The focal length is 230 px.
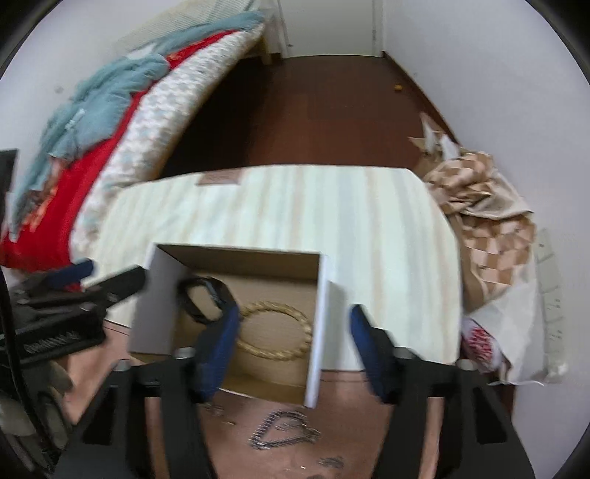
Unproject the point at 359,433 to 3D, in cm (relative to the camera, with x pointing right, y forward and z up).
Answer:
(6.5, 16.5, -18.1)

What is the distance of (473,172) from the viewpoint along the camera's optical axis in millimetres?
421

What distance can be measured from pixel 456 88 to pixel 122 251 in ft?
4.281

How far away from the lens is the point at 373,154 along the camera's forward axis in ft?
2.891

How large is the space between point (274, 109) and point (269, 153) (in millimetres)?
402

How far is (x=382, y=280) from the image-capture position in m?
0.226

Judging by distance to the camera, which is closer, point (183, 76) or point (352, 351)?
point (352, 351)

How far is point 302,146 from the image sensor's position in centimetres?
94.6

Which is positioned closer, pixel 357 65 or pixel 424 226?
pixel 424 226

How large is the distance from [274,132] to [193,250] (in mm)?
1001

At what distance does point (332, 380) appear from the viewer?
19.3 centimetres

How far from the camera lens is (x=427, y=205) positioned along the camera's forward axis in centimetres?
24.9

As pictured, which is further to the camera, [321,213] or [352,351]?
[321,213]

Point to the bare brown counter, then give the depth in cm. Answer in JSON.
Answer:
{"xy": [350, 424], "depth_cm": 17.0}

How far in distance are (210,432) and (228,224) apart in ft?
0.838

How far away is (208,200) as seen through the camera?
301 mm

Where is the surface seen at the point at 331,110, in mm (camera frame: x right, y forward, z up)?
(200, 1043, 750)

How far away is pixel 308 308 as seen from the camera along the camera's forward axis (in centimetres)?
22.4
